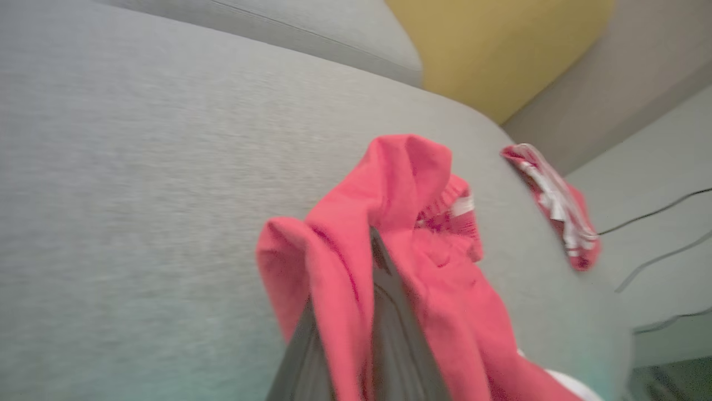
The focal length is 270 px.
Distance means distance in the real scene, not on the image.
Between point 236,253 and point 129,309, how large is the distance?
4.6cm

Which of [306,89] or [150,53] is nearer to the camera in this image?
[150,53]

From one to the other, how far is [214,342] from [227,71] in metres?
0.188

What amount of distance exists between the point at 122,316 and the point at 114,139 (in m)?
0.086

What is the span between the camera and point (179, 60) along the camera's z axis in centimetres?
18.2

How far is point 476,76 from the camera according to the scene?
64.0 cm

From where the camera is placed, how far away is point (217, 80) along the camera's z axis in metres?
0.191

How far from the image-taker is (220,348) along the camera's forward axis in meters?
0.110

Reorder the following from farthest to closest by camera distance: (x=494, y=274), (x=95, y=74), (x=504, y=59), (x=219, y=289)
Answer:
(x=504, y=59) > (x=494, y=274) > (x=95, y=74) > (x=219, y=289)

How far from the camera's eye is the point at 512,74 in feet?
2.154

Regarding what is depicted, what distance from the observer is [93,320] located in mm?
92

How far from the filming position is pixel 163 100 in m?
0.156

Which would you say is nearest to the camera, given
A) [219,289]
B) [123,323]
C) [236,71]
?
[123,323]

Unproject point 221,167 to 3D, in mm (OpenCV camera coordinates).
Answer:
(-76, -25, 153)

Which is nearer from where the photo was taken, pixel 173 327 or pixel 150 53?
pixel 173 327

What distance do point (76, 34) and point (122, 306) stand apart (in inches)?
6.64

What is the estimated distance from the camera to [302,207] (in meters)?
0.169

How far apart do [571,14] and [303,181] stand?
74.9 centimetres

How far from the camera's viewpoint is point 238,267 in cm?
13.0

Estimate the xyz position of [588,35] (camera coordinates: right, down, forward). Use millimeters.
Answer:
(556, -422, 616)

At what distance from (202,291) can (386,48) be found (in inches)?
23.14

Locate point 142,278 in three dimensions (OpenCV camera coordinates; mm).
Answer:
(-86, 27, 107)

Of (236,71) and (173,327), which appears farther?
(236,71)
